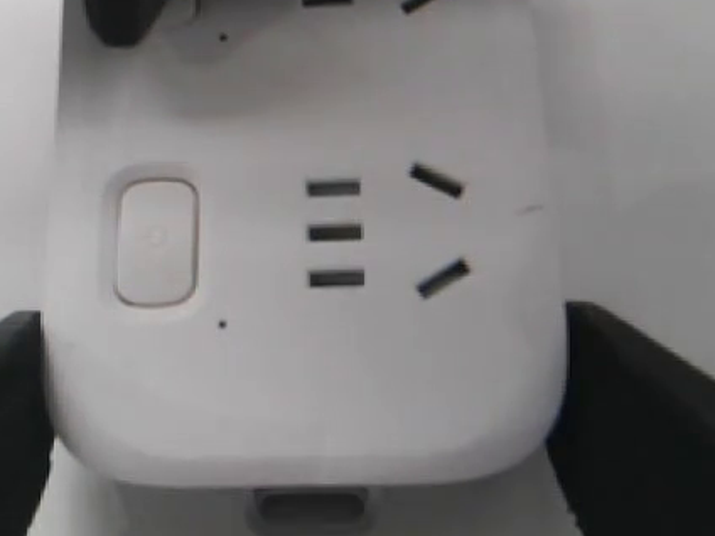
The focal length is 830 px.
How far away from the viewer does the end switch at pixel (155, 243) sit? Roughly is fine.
4 in
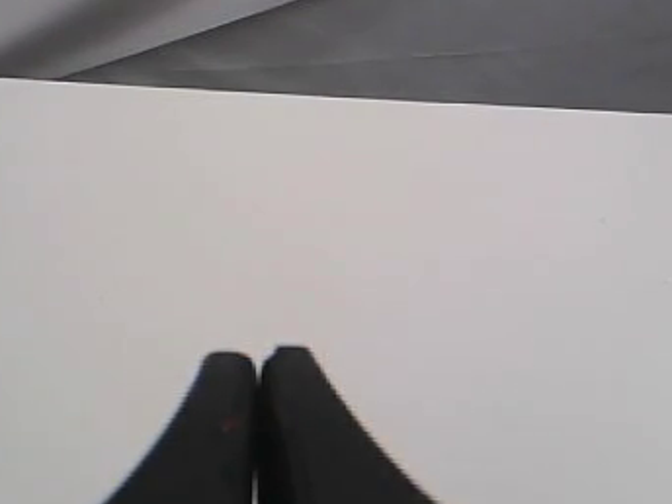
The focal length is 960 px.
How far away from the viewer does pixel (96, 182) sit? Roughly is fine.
21 in
